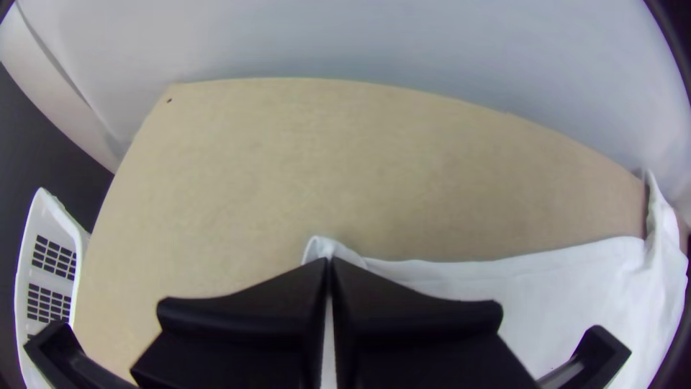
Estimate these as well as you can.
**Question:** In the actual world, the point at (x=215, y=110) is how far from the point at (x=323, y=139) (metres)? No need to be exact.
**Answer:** It's about 0.11 m.

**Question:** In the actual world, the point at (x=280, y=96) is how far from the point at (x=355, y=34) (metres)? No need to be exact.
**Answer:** It's about 0.08 m.

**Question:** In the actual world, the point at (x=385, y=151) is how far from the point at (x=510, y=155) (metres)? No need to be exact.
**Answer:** It's about 0.10 m.

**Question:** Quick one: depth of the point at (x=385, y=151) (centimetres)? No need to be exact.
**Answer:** The depth is 16 cm.

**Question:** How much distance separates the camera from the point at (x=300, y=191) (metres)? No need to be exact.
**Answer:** That's 0.15 m.

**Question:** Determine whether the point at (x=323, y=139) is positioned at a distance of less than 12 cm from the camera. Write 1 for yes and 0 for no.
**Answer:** 0

